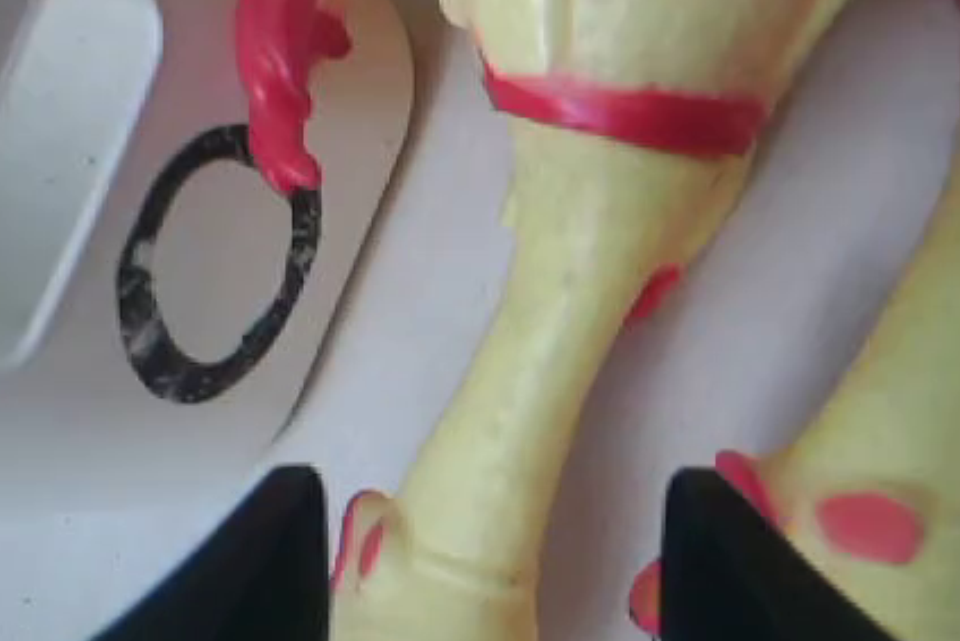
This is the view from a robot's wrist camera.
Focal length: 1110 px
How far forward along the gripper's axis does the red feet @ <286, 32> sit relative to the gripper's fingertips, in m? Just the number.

0.087

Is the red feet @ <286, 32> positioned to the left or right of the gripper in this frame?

left

